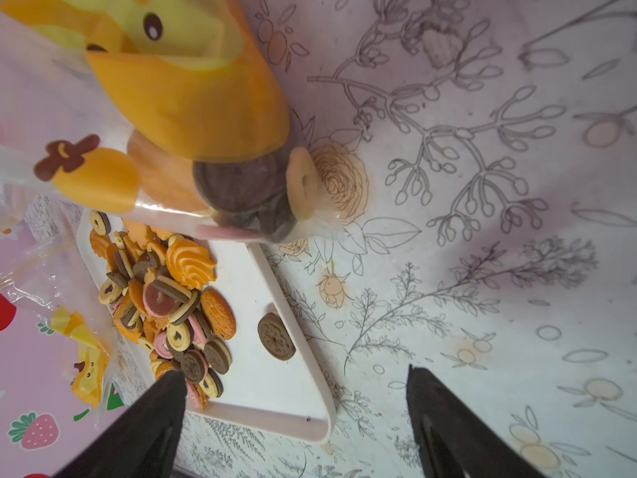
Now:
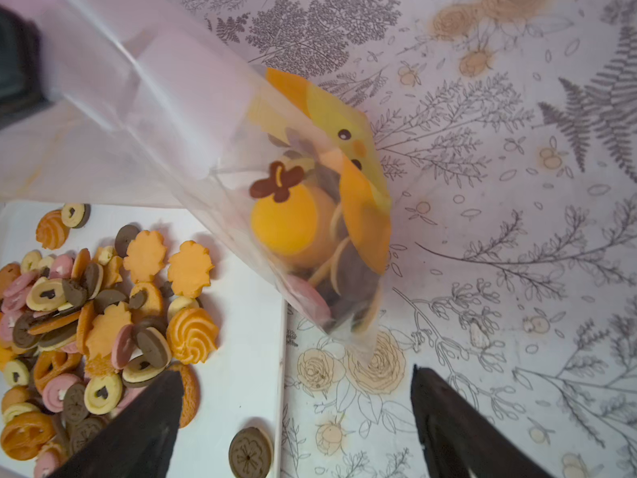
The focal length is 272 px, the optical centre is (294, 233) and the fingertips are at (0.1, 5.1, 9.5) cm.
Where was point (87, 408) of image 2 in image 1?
[175, 349]
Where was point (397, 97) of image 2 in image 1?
out of view
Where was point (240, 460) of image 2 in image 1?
[270, 343]
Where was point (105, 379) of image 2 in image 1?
[171, 326]
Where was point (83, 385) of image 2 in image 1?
[170, 335]
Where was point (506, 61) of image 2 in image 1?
out of view
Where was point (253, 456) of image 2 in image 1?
[276, 337]
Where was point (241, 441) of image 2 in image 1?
[263, 328]
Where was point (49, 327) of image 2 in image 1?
[122, 309]
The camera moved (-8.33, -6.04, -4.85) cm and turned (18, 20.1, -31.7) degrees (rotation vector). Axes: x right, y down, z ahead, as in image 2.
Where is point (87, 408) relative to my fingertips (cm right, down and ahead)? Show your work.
Same point in image 1: (175, 349)
Lens distortion: small
With the camera's turn undone = (175, 349) rotated by (-18, -20.1, 31.7) degrees = (-115, 360)
Shift in x = -115 − 87 = -202 px
Pixels from centre = -115 − 294 = -409 px
Depth = (focal length × move right − pixels from centre × move ahead) ÷ shift = (272 × (-8.33) − (-409) × (-4.85)) ÷ (-202) = (-2265.76 − 1983.65) ÷ (-202) = -4249.41 ÷ (-202) = 21.0 cm
Right of the camera ≈ -16.1 cm
Down from the camera ≈ 12.7 cm
From the fingertips = (right, down, depth) − fingertips = (-16.1, 12.7, 21.0) − (0.1, 5.1, 9.5) = (-16.2, 7.6, 11.5) cm
If I closed now, would that point be between the fingertips? no
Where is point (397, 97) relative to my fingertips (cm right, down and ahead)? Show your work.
Same point in image 1: out of view, so can't triangulate
Depth ≈ 21.3 cm
Right of the camera ≈ 8.1 cm
Down from the camera ≈ -9.9 cm
From the fingertips = (right, down, depth) − fingertips = (8.1, -9.9, 21.3) − (0.1, 5.1, 9.5) = (8.0, -15.0, 11.8) cm
If I closed now, would that point be between the fingertips? no
